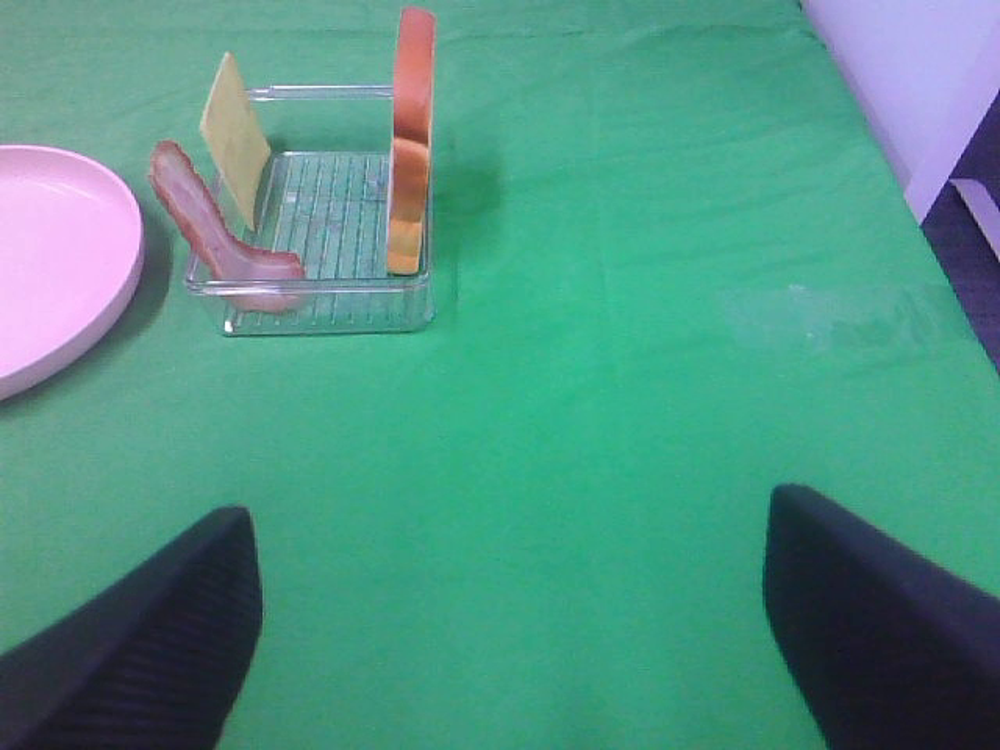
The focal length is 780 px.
The estimated depth of the bacon seen at [235, 261] from the camera is 0.452 m.
In this image, the bacon seen at [235, 261] sits on the gripper's left.
